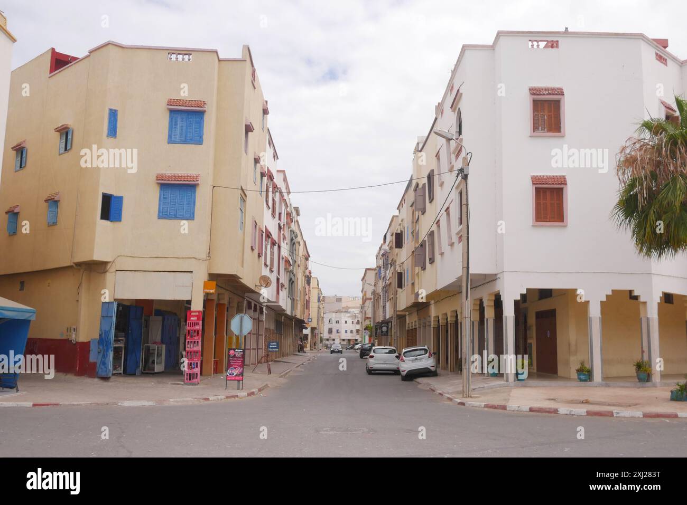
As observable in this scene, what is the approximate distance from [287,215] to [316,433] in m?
38.7

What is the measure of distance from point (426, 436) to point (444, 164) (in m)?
20.5

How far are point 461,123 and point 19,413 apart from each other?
18.8 metres

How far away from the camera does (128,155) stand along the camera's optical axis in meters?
23.8

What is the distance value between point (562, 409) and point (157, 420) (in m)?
9.83

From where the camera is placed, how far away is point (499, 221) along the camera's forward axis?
22.8m

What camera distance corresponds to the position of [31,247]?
1033 inches

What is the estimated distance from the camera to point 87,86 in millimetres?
24406

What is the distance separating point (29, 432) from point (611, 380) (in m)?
19.8

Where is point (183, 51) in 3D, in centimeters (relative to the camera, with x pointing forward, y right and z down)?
(2447, -641, -808)

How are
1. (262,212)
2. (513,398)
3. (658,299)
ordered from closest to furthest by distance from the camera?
1. (513,398)
2. (658,299)
3. (262,212)

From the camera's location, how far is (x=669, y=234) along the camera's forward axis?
15766mm

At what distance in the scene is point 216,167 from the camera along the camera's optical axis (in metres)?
24.7

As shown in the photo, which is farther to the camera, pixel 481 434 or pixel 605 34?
pixel 605 34

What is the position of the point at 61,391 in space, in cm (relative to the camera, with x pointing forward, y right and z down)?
(1909, -883, 437)

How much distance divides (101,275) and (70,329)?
283cm

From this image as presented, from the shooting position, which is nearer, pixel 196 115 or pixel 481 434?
pixel 481 434

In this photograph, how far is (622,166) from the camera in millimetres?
16672

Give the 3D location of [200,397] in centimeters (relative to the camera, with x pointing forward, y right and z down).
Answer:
(1880, -442, 446)

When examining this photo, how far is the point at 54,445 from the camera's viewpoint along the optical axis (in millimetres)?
9445

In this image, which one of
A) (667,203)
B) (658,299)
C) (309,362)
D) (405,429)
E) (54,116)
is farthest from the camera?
(309,362)

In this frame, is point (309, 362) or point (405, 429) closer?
point (405, 429)

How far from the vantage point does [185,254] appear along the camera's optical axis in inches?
920
